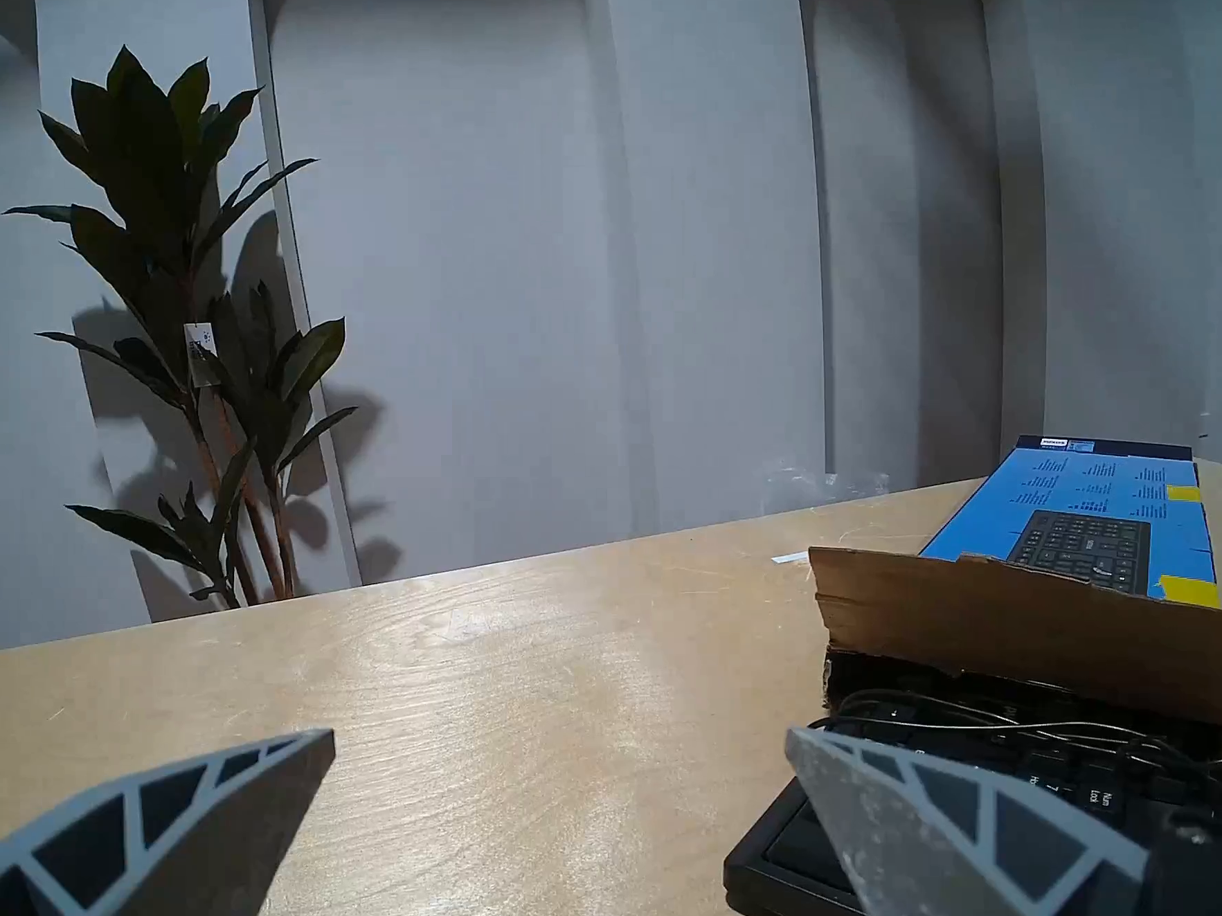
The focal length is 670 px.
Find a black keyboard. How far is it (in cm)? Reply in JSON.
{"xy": [1105, 552], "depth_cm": 34.6}
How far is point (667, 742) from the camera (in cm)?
29.8
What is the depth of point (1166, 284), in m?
1.91
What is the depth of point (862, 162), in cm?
180.9
